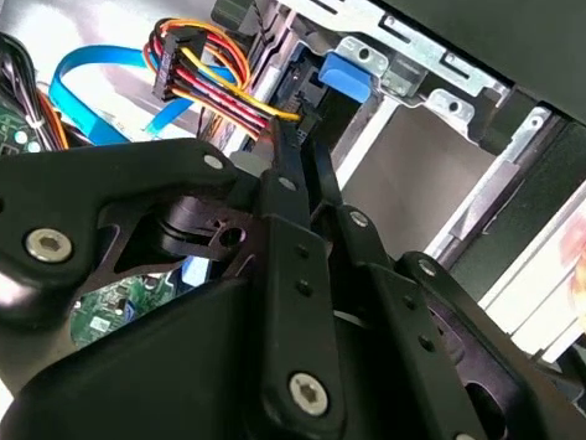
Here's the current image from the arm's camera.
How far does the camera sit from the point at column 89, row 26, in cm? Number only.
28.2
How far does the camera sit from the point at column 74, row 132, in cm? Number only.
25.4
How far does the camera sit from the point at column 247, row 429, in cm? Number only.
6.7
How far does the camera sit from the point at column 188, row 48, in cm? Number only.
15.1
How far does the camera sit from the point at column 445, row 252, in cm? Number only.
17.9
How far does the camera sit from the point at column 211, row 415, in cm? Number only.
6.7
